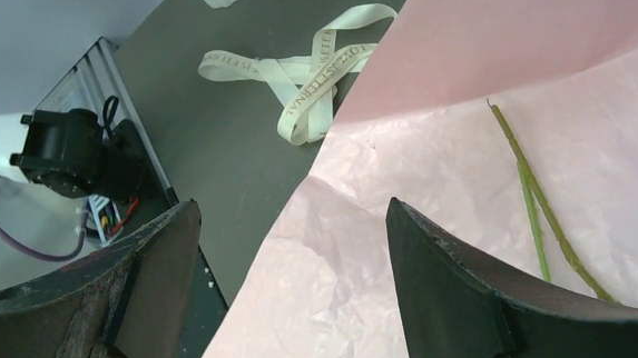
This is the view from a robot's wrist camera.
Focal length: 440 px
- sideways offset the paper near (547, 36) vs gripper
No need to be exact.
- 0.19 meters to the right or so.
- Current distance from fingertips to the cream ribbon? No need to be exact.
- Around 0.36 meters to the cream ribbon.
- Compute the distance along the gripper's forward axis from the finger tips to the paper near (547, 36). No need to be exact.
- It's 0.19 meters.
